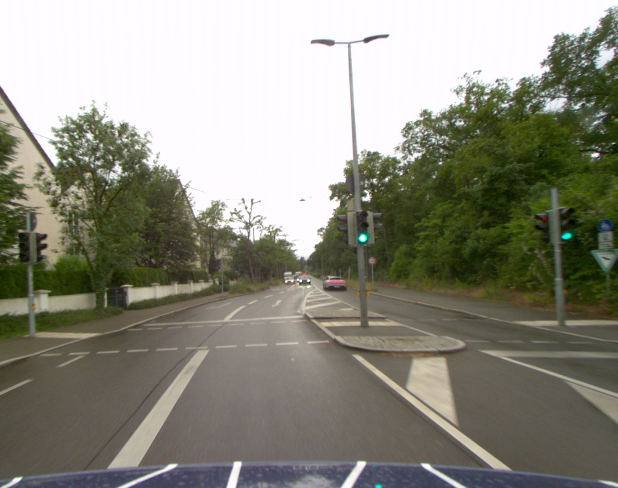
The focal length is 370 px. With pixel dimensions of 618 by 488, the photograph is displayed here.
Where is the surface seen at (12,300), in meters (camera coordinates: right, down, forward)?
(-10.64, 1.97, 11.21)

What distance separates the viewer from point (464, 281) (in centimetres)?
2992

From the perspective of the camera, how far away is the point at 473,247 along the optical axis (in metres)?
24.7

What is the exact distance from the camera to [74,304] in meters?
13.9

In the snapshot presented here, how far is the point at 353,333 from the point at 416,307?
873 cm

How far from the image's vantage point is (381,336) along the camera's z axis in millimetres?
9671

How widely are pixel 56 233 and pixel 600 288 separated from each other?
87.9 feet

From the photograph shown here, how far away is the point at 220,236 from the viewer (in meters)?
55.3

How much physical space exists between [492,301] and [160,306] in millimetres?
18152

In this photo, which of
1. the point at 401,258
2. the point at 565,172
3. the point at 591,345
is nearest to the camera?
the point at 591,345

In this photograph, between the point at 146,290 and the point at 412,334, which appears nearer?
the point at 412,334

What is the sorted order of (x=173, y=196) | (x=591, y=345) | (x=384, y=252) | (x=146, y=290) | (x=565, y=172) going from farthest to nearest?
(x=384, y=252)
(x=173, y=196)
(x=565, y=172)
(x=146, y=290)
(x=591, y=345)

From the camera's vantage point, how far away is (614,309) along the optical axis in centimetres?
1334

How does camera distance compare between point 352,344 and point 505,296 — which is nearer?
point 352,344

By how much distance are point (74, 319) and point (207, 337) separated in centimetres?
682

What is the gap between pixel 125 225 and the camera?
15733mm

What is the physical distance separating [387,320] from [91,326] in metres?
10.9

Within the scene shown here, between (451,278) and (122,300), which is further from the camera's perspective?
(451,278)

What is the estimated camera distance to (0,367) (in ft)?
21.2

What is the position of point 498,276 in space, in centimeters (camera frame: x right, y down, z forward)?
(1026, 200, 2315)

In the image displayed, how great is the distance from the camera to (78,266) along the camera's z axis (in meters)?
20.0

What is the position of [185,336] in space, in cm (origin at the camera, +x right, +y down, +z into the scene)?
(-374, 277, 1030)

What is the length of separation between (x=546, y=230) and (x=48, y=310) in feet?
54.2
